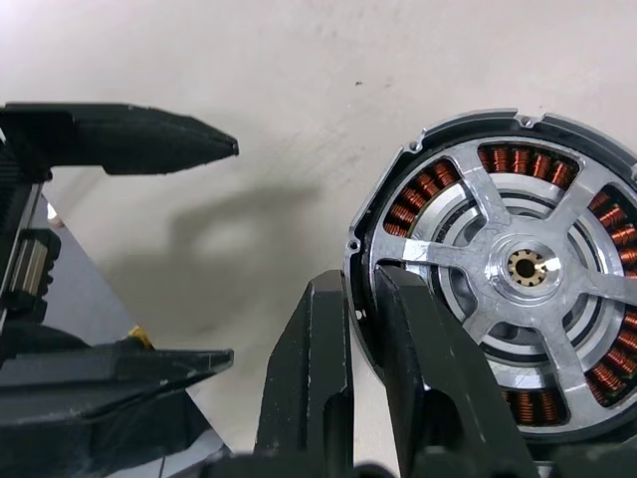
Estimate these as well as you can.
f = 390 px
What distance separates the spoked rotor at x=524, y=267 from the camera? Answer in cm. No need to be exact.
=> 9
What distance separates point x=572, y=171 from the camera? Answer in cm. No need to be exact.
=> 10
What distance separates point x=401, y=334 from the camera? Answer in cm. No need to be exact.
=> 7
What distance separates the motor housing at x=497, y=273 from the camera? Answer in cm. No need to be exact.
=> 9
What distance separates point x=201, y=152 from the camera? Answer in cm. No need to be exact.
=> 15
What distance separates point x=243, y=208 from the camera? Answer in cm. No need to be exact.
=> 19
